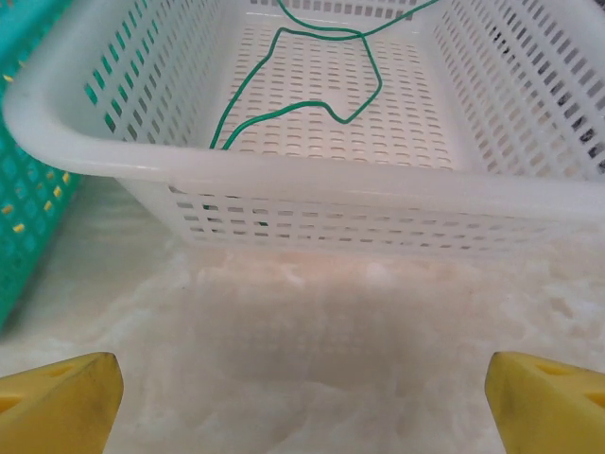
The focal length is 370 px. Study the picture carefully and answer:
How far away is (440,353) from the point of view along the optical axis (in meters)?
0.192

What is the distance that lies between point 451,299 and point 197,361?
142mm

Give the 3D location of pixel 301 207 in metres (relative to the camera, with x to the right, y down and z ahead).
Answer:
(-0.001, -0.010, 0.154)

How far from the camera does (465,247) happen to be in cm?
19.7

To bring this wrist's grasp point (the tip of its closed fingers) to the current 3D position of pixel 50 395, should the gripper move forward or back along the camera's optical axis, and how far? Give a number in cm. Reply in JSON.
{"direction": "back", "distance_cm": 2.3}

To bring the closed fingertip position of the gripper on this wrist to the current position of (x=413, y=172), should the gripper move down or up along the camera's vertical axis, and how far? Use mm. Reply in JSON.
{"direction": "up", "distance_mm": 53}

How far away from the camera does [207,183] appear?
0.112 m

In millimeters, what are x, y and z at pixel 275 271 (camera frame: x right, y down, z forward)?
(-15, 23, 211)

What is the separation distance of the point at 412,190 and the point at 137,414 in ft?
0.492

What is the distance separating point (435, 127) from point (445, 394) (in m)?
0.211

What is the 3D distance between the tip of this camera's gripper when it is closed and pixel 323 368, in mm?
95

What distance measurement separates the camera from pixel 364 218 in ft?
0.538

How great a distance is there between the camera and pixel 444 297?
0.212 metres

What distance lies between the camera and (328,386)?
0.582ft

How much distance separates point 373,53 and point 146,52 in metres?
0.243

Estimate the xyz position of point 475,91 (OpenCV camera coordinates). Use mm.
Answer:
(138, -111, 294)

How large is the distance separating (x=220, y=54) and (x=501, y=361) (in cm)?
31.3

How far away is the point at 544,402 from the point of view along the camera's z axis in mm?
73

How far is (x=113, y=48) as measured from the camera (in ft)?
0.549

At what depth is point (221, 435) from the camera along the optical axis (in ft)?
0.529

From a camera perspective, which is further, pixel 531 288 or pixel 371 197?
pixel 531 288

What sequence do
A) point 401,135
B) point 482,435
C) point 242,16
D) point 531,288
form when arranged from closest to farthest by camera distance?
point 482,435 → point 531,288 → point 401,135 → point 242,16

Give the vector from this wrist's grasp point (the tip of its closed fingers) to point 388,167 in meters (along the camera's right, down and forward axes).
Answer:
(0.026, -0.055, 0.021)

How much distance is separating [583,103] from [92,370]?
0.245m

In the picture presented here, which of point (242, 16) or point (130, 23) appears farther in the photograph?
point (242, 16)

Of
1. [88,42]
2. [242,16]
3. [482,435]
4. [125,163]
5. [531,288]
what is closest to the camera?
[125,163]
